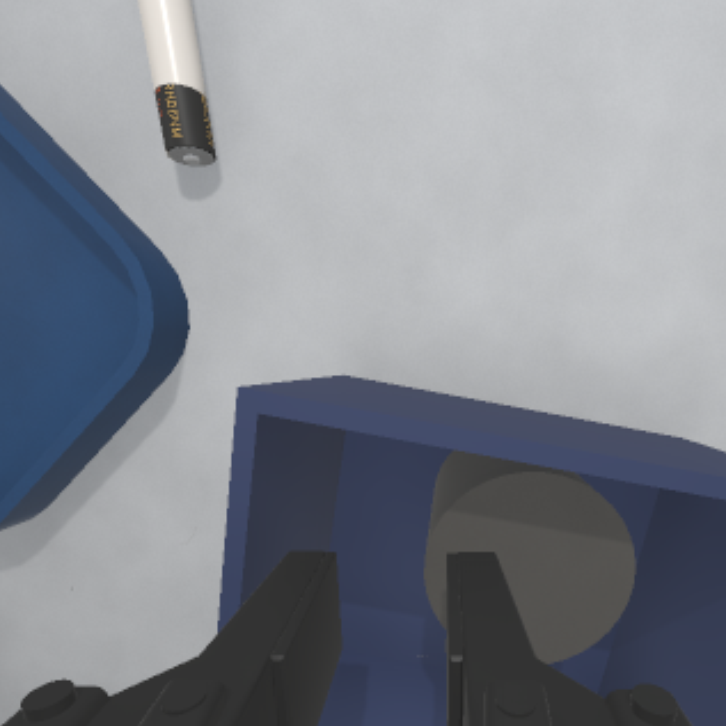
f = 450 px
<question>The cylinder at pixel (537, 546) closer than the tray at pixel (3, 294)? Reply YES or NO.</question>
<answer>YES</answer>
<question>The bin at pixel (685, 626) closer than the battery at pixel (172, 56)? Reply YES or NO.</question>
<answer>YES</answer>
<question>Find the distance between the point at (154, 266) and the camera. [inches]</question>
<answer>6.7 in</answer>
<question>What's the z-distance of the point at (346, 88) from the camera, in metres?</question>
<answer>0.170 m</answer>
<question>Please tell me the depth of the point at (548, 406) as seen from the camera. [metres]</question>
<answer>0.154 m</answer>
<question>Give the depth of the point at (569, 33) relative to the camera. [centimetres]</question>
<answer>15.6 cm</answer>
